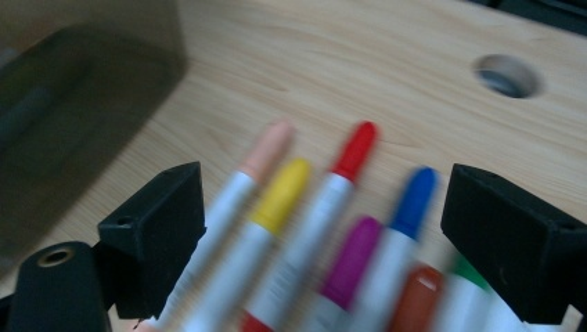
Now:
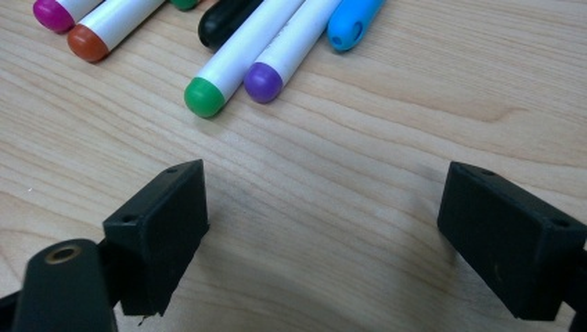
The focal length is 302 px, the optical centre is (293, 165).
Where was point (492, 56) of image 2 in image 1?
out of view
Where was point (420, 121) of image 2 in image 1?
out of view
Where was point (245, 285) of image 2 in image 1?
out of view
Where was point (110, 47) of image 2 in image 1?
out of view
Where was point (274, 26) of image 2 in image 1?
out of view
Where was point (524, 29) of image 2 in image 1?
out of view
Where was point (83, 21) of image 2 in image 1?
out of view
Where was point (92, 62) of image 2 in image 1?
out of view
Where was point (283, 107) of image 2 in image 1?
out of view
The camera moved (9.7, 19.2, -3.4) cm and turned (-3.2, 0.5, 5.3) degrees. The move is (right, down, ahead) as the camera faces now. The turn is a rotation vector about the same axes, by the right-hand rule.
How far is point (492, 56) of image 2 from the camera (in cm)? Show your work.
In image 1: out of view, so can't triangulate
Depth ≈ 13.9 cm
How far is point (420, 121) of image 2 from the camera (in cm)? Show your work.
In image 1: out of view, so can't triangulate
Depth ≈ 12.3 cm
